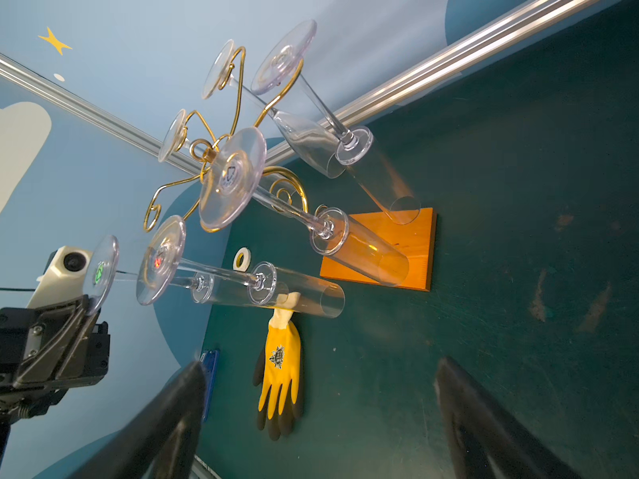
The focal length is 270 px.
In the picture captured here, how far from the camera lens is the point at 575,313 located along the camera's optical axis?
0.298m

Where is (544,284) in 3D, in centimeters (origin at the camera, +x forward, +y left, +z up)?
(32.2, -26.1, -4.8)

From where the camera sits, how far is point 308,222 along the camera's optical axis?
0.242 meters

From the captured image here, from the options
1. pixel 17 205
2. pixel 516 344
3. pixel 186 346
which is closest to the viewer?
pixel 516 344

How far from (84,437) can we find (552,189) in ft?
3.381

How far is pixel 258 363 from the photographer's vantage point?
23.20 inches

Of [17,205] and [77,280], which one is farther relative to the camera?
[17,205]

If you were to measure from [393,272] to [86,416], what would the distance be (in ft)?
2.627

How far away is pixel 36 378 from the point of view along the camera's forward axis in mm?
252

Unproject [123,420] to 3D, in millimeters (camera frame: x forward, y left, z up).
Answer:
(706, 506, -433)

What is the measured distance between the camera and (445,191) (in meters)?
0.436

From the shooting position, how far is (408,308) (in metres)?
0.420

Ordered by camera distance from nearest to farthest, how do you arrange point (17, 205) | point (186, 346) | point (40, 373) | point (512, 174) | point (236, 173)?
point (236, 173), point (40, 373), point (512, 174), point (17, 205), point (186, 346)

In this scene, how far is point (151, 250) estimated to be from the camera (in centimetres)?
23.8

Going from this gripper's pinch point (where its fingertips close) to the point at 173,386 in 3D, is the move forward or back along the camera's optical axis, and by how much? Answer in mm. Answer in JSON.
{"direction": "back", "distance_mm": 19}

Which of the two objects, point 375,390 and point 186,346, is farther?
point 186,346

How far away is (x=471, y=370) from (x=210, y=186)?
35.9 centimetres

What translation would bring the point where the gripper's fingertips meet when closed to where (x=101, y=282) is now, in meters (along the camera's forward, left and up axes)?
(0.161, 0.210, 0.006)

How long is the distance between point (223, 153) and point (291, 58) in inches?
3.28

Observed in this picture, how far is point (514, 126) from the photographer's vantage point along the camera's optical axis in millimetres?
393

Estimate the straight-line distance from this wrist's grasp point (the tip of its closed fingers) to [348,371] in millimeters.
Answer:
397

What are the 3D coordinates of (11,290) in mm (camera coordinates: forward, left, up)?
(578, 674, -103)

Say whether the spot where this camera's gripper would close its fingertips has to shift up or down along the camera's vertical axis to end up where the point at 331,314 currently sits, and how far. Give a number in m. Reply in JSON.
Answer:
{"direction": "down", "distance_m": 0.050}

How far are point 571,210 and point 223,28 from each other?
1.952 ft

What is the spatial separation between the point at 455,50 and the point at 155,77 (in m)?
0.618

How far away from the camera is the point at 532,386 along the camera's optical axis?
305 millimetres
